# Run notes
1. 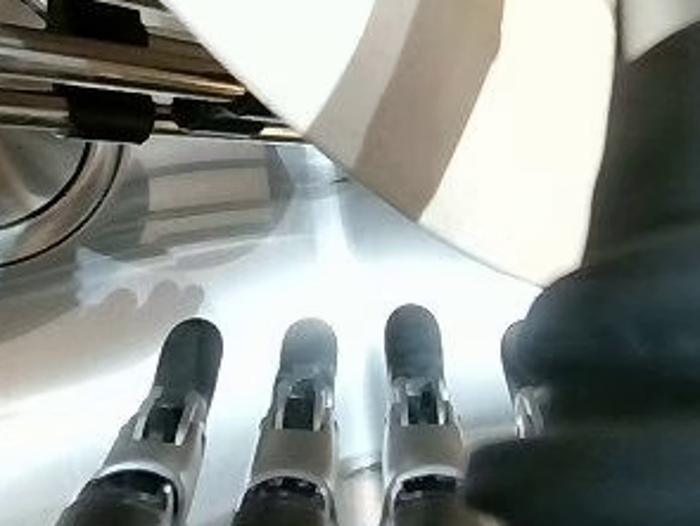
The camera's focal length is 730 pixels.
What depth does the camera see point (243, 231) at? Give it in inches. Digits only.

14.1

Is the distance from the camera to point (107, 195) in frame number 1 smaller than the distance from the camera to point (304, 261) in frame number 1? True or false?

True.

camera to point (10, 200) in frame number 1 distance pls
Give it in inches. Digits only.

11.4

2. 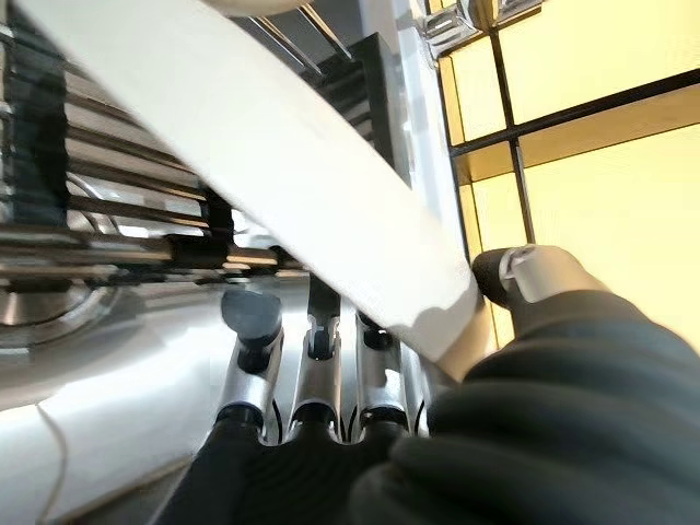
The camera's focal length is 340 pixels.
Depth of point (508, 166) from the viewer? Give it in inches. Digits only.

15.2

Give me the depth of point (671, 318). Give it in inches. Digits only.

12.8

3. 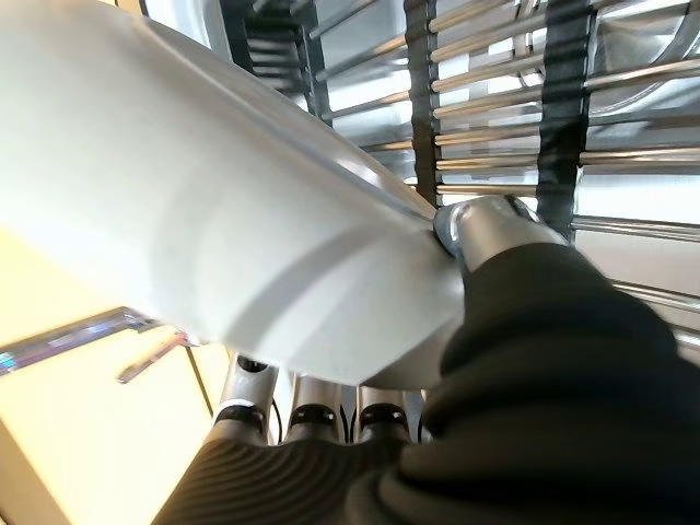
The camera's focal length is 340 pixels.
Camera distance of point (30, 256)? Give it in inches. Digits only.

12.8

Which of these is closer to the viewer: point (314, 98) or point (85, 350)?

point (314, 98)

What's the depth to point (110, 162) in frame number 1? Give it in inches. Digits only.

12.2

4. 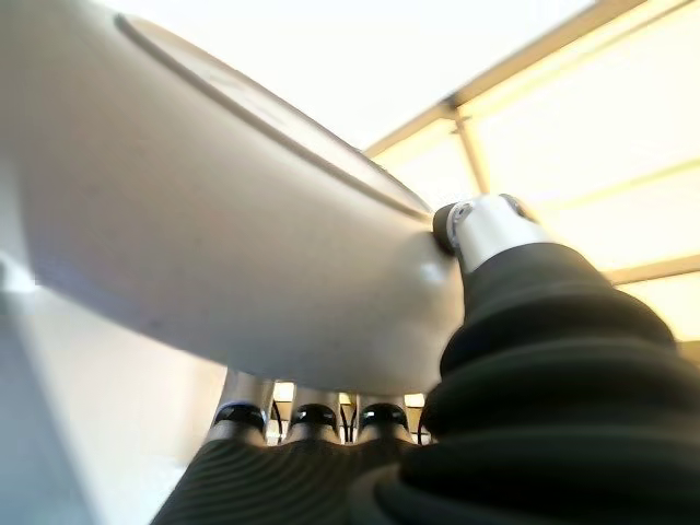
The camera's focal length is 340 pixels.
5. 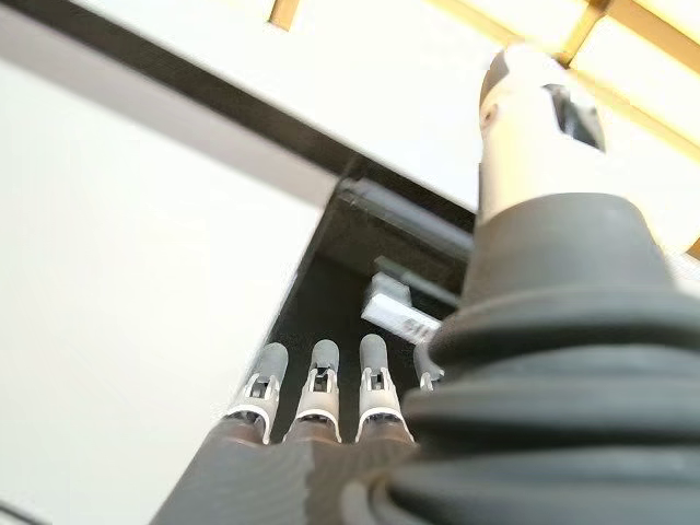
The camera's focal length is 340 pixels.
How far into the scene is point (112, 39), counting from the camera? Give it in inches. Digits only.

10.2

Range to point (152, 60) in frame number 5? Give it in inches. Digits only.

10.4

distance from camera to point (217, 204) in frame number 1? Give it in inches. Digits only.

13.8

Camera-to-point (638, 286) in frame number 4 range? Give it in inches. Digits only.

24.5

